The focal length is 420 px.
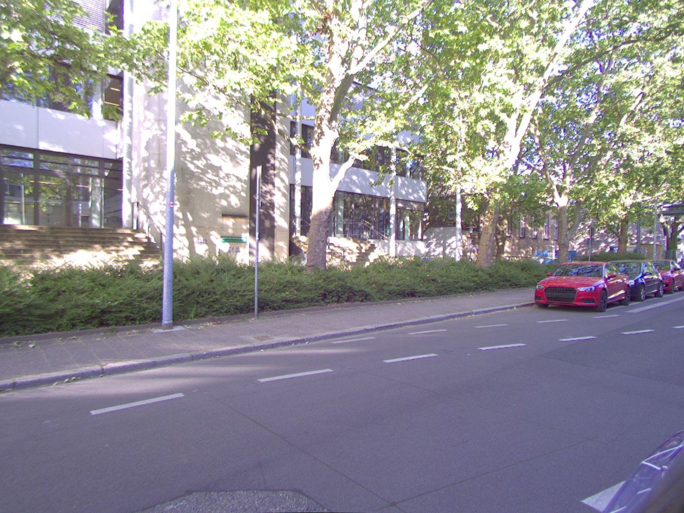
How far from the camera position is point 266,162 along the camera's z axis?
18.9m

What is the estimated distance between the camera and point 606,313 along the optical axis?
1154 cm

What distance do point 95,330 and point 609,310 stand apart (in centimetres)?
1293

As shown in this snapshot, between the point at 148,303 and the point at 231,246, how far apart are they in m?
9.83

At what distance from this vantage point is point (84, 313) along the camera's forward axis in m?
7.05

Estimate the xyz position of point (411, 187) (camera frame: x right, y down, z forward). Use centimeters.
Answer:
(547, -521, 3389)

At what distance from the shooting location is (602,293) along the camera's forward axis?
12437 mm

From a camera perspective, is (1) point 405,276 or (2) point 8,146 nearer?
(1) point 405,276

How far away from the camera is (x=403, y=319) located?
9833 millimetres

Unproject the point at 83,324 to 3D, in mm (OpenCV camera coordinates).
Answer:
(-4486, 1136, 7106)

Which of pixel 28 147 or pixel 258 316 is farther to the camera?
pixel 28 147

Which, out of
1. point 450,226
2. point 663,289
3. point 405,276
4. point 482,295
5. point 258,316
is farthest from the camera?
point 450,226

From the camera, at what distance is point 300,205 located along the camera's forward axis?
21401 mm

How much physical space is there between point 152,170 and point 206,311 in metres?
9.72

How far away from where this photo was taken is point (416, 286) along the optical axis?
13424 mm

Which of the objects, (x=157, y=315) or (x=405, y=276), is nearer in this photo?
(x=157, y=315)

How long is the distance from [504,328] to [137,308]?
24.3 ft

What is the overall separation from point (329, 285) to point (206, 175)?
8.83 metres

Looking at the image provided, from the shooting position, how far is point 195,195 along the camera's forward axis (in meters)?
16.6

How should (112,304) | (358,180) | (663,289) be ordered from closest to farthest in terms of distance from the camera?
(112,304) → (663,289) → (358,180)

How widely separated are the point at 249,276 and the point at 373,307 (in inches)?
132

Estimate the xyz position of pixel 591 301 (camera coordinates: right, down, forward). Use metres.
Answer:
(6.96, 1.21, 12.37)

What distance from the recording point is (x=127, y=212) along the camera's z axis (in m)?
15.7
